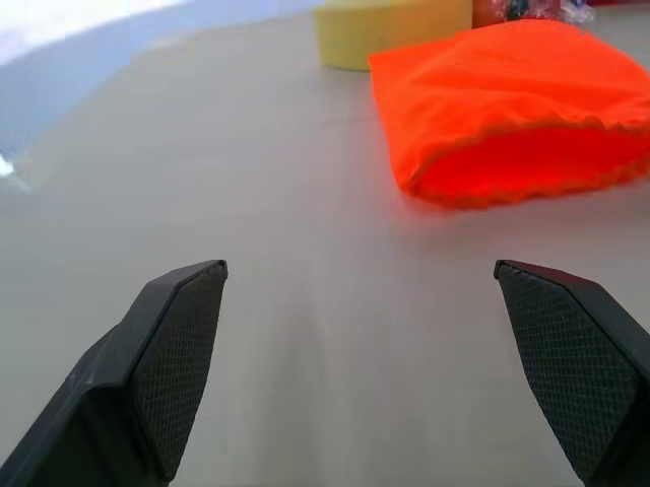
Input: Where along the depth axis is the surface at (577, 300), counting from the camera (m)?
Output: 0.070 meters.
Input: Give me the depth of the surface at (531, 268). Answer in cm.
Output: 8.9 centimeters.
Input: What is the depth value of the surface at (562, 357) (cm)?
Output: 7.4 centimeters.
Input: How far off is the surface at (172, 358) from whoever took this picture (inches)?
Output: 2.7 inches.
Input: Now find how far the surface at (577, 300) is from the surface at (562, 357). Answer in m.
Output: 0.012 meters.
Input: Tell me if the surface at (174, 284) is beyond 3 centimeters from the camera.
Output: Yes.
